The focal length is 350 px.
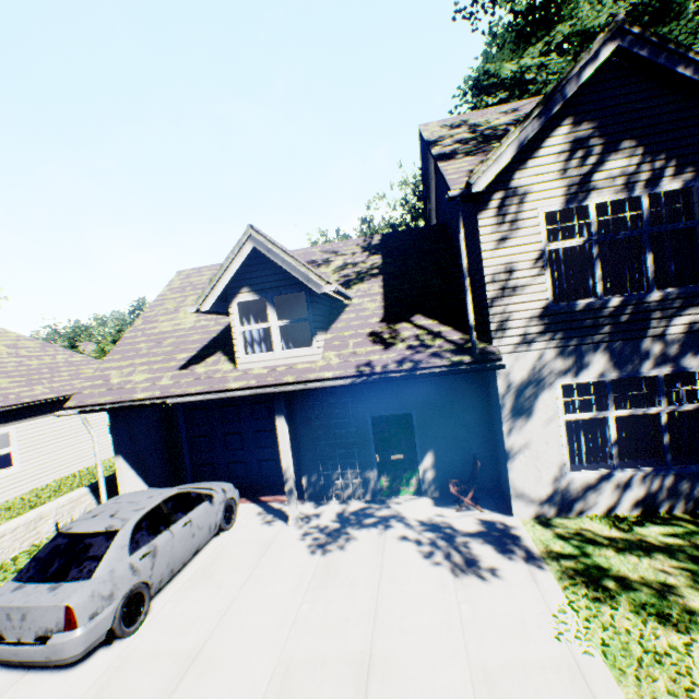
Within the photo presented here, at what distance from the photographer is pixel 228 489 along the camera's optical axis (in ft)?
28.7

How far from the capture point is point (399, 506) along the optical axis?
8.59m

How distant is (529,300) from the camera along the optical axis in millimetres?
7188

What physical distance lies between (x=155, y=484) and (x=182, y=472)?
96cm

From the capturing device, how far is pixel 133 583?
5.65 m

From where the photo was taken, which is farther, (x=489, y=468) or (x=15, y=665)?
(x=489, y=468)

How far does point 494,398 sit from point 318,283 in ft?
15.3

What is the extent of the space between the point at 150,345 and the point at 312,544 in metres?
7.20

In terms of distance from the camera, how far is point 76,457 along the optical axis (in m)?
15.6

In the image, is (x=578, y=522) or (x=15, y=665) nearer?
(x=15, y=665)

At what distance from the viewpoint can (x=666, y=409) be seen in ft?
22.5

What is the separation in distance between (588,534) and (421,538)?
123 inches

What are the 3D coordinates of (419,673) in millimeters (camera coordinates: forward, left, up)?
(4312, -869, -3996)

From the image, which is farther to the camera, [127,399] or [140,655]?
[127,399]

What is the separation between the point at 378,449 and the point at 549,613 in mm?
4840

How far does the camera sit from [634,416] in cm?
732

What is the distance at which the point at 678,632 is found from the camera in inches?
174

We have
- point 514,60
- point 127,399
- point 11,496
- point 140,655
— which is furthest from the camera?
point 514,60

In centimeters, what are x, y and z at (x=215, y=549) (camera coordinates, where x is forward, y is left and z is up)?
(769, 294, -441)

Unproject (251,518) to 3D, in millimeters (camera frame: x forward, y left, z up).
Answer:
(8953, 2504, -4323)

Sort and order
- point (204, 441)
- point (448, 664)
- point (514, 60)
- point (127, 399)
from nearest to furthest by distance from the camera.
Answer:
1. point (448, 664)
2. point (127, 399)
3. point (204, 441)
4. point (514, 60)

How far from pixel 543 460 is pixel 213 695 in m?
6.74

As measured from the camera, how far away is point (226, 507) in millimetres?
8711
